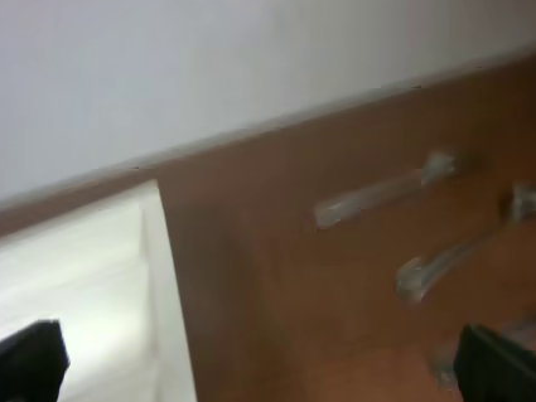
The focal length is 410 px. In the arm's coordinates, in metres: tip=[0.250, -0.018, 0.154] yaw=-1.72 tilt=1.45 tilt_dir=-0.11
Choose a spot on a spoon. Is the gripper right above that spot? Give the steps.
Spoon: pixel (530, 202)
Spot straight below the gripper: below the image
Gap right in the image ≈ 0.198 m
Gap up in the image ≈ 0.232 m
Image right, in the arm's axes = (cos(yaw), sin(yaw)) = (cos(-1.72), sin(-1.72)) = (-0.149, -0.989)
Image up, in the arm's axes = (-sin(yaw), cos(yaw)) = (0.989, -0.149)
Move = gap right × image right + gap up × image up = 0.198 × (-0.149, -0.989) + 0.232 × (0.989, -0.149) = (0.200, -0.230) m
Target = tip + move = (0.250, -0.018) + (0.200, -0.230) = (0.450, -0.248) m
Length of the move = √(0.200² + (-0.230)²) = 0.305 m
Lined up (within 0.02 m)? 0.305 ≥ 0.02, so no
